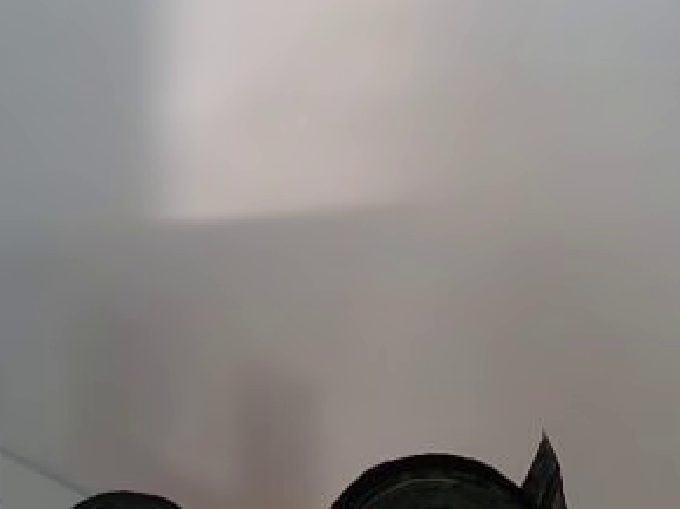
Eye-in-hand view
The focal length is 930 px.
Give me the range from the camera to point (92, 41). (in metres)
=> 0.486 m
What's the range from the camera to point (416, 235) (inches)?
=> 16.7 in
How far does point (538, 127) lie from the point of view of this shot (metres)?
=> 0.377 m
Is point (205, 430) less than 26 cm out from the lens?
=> nope
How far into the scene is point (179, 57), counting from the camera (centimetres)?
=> 46.1 cm
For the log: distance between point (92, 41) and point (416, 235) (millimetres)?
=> 198 mm
